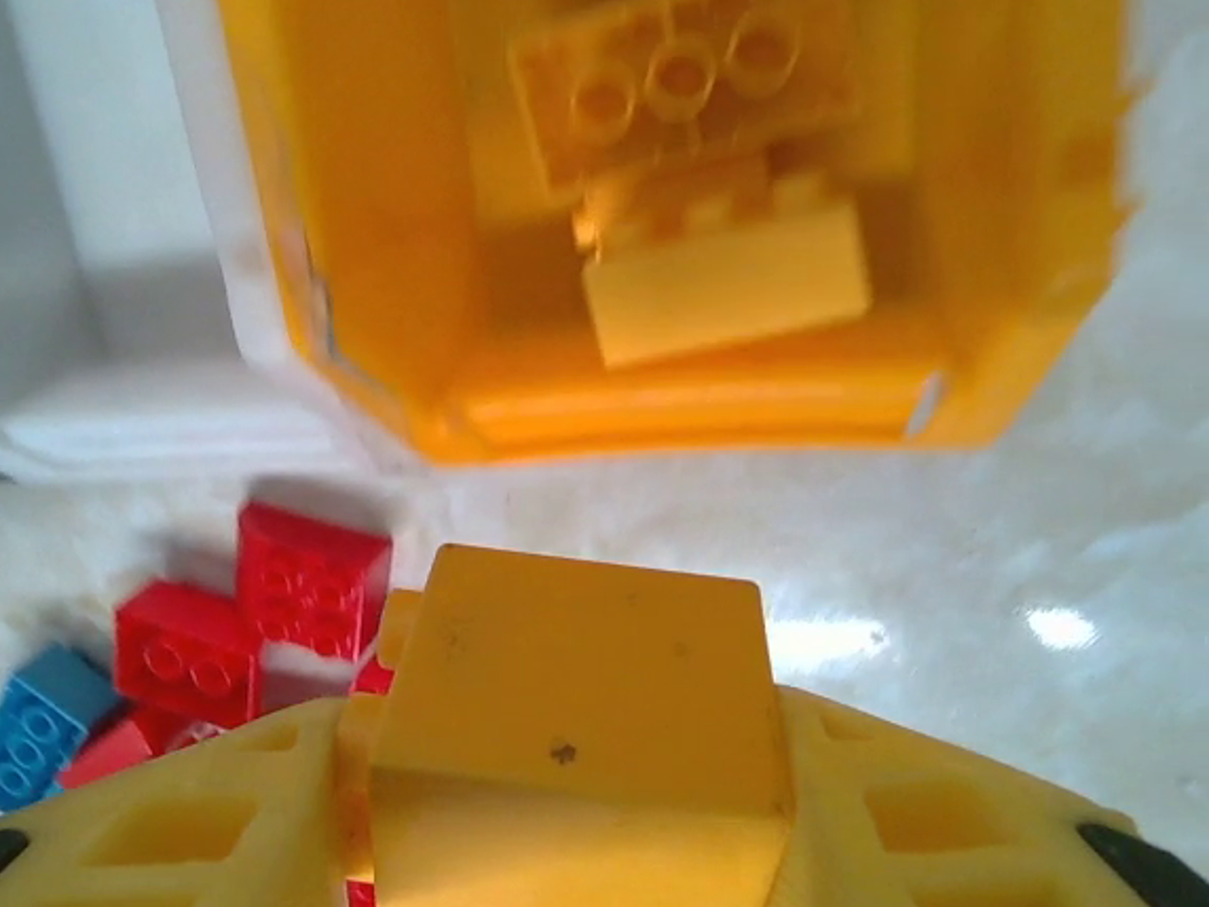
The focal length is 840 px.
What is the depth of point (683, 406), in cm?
16.5
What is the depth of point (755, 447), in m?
0.174
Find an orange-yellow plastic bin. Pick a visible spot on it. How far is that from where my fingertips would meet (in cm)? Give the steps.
Where the fingertips would meet: at (542, 739), depth ≈ 9.3 cm
Orange-yellow plastic bin: at (432, 263), depth ≈ 17.3 cm
Forward = object depth - fingertip depth = 17.3 - 9.3 = 8.0 cm
Right of the fingertips ≈ -2.2 cm
Down from the fingertips ≈ -6.9 cm
Total distance = √(forward² + right² + down²) = √(8.0² + (-2.2)² + (-6.9)²) = 10.8 cm
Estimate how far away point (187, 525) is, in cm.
26.0
